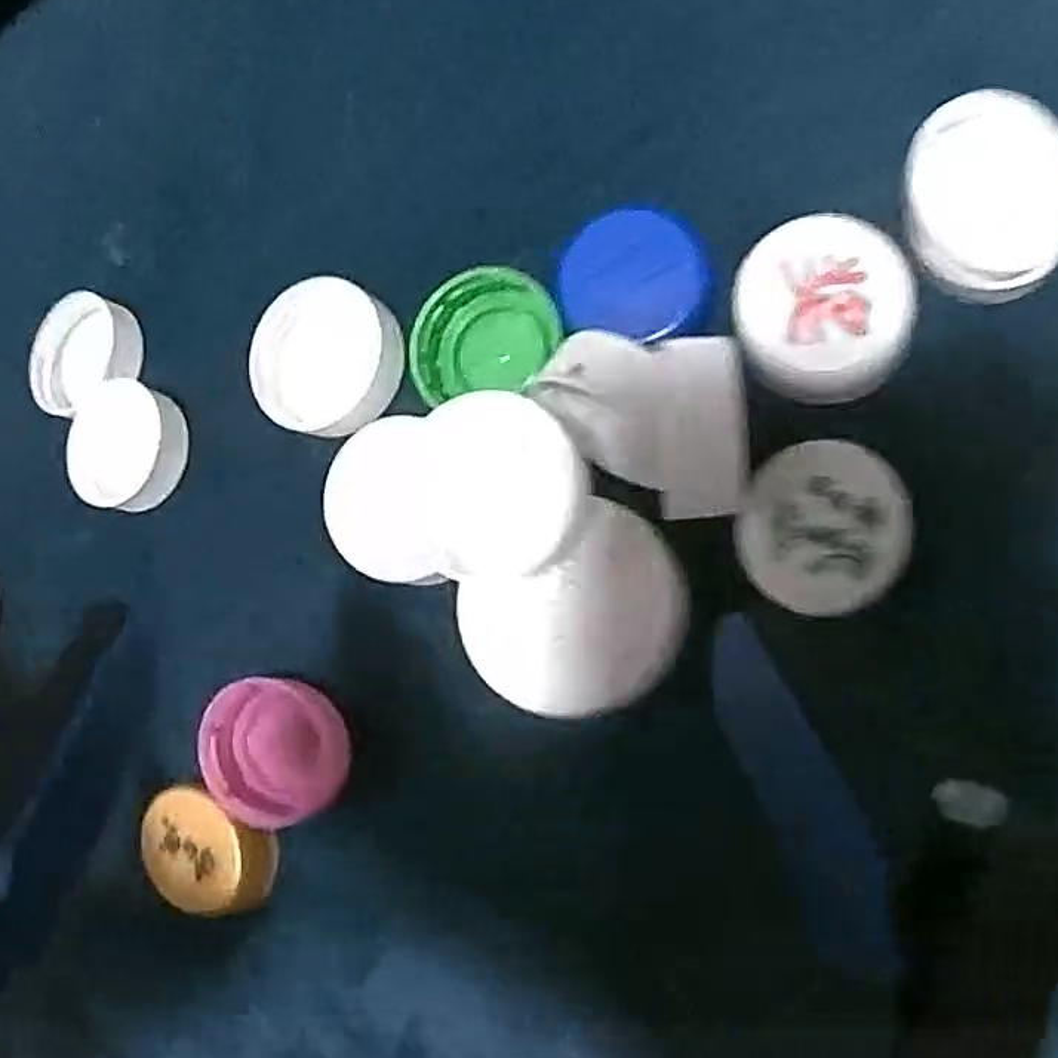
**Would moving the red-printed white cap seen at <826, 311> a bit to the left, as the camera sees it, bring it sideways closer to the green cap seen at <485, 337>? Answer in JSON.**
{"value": "yes"}

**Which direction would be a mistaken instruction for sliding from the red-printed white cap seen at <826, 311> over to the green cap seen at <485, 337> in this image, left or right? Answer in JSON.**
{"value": "right"}

